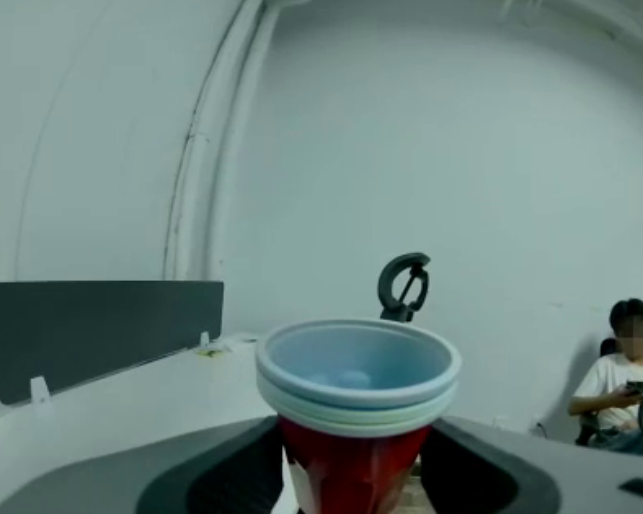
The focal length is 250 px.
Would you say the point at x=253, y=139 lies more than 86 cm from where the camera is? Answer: Yes
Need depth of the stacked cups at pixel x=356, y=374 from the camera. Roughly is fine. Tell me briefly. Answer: The stacked cups at pixel x=356, y=374 sits about 9 cm away.
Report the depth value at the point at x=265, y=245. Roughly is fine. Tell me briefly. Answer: That's 117 cm.
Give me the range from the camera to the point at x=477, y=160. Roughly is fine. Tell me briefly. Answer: I'd say 107 cm.
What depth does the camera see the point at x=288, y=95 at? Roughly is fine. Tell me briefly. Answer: Around 125 cm.
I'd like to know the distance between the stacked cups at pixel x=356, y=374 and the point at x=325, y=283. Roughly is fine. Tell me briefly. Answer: Around 103 cm.
